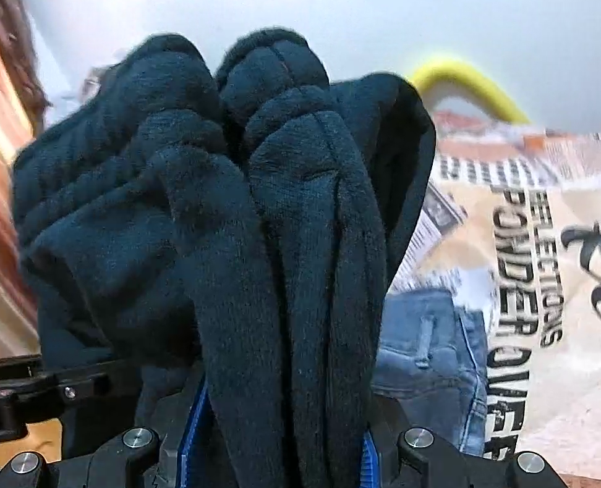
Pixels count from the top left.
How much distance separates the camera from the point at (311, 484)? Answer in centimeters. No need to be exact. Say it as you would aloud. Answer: seven centimetres
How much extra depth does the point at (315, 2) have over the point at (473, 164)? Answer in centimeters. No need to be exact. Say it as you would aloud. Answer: sixty-two centimetres
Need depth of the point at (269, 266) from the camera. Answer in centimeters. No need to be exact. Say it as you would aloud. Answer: eight centimetres
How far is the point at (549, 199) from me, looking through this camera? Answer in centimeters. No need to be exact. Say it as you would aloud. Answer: thirty-four centimetres
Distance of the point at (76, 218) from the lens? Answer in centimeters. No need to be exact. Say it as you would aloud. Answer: ten centimetres
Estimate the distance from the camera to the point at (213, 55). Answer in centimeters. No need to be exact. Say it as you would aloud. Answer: one hundred thirty centimetres
